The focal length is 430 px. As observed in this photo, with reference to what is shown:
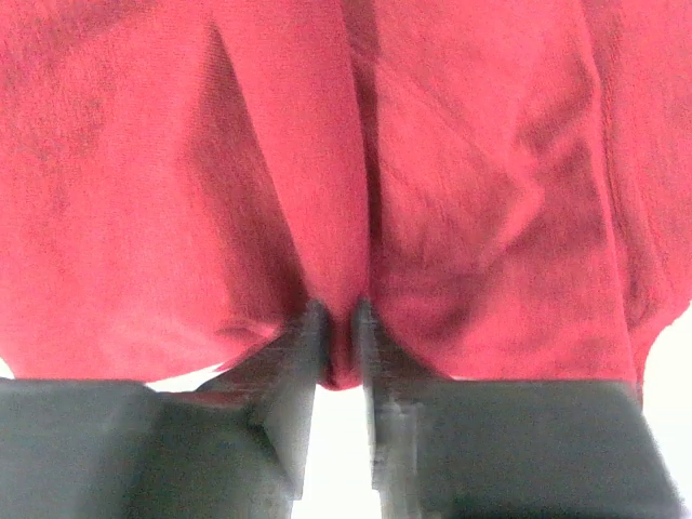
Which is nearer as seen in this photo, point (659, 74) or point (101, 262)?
point (659, 74)

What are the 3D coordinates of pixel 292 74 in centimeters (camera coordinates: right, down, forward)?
(-1.6, -4.8, 11.1)

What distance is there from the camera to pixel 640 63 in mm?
110

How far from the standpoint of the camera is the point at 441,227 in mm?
132

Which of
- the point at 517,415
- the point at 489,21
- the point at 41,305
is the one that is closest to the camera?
the point at 517,415

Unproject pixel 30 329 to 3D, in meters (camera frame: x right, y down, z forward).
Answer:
(-0.120, 0.027, 0.155)

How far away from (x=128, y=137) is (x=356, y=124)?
2.65 inches

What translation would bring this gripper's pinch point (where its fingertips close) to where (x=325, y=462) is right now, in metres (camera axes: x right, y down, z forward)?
(-0.009, 0.081, 0.055)

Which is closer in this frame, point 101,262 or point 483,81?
point 483,81

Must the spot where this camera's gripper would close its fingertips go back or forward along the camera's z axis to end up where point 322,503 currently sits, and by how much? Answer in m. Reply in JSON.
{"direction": "forward", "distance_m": 0.069}

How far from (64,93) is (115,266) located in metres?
0.06

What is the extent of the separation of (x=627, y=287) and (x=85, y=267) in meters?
0.18

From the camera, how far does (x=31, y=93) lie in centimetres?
11.9

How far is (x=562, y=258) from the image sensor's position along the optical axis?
0.13m

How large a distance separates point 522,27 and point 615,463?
11.0 cm

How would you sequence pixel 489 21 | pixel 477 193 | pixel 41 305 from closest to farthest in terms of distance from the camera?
pixel 489 21 < pixel 477 193 < pixel 41 305

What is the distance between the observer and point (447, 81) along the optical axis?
115 mm

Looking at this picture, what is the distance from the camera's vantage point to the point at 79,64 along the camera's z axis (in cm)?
11.6

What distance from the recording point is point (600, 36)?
0.355ft

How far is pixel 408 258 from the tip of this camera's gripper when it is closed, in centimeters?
3.1

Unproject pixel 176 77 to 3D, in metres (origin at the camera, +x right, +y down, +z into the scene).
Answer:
(-0.049, -0.049, 0.115)

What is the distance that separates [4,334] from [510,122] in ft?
0.63

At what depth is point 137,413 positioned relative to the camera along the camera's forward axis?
4.1 cm

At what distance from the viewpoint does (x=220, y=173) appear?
12.6 cm

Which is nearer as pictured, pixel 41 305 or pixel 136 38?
pixel 136 38

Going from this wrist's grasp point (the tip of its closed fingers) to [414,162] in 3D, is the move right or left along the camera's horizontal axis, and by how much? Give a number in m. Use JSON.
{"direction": "right", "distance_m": 0.023}

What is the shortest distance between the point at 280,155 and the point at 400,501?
90 millimetres
